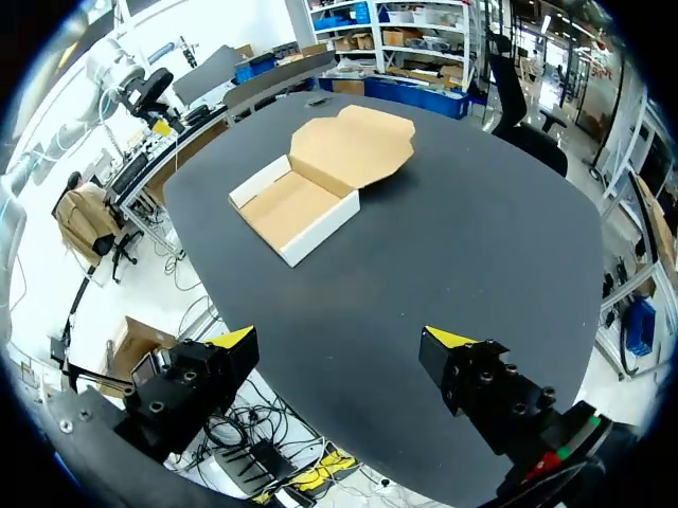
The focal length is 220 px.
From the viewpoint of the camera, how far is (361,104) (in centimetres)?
58.8

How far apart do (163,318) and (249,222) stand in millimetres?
1469

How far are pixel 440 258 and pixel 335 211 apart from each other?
160 millimetres

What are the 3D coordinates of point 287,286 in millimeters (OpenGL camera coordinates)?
(-74, -44, -301)

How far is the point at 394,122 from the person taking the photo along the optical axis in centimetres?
35.0

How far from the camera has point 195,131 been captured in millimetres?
1033

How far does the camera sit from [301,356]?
24.8 centimetres

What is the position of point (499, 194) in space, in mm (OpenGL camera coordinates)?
(288, 110, -321)

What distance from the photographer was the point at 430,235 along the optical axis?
0.30 metres

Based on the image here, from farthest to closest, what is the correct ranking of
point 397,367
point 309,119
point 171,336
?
point 171,336
point 309,119
point 397,367

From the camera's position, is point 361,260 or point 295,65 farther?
point 295,65

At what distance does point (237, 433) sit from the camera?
2.238ft

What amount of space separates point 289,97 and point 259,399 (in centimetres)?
130.6

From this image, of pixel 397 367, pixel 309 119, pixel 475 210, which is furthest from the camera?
pixel 309 119

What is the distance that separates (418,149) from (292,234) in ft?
1.03

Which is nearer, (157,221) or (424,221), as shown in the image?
(424,221)

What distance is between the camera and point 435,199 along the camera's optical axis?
33.6 centimetres

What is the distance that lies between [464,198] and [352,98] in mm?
556

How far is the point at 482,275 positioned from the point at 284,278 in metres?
0.28

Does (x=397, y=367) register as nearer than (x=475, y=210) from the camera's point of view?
Yes

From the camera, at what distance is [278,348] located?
10.09 inches

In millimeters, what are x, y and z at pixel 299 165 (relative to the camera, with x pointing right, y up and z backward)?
(-82, 173, -406)

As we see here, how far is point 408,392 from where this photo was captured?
0.674 feet
